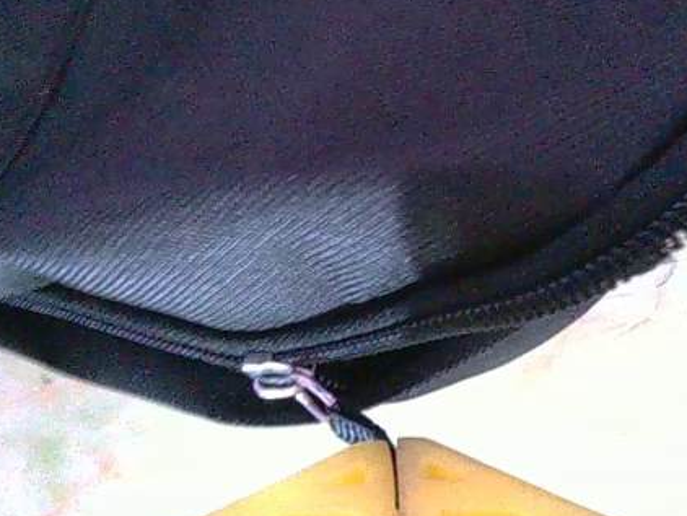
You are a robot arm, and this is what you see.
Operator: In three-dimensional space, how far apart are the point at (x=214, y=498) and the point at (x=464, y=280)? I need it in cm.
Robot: 16.8cm
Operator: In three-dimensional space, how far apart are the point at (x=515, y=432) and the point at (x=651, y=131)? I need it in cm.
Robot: 13.6cm
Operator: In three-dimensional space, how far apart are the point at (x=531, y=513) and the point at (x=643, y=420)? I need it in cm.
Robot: 15.3cm
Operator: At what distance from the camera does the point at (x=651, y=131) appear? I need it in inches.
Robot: 3.8in
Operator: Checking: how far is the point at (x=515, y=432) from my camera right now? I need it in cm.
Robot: 20.9cm
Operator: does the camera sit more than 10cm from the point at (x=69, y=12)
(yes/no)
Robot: yes
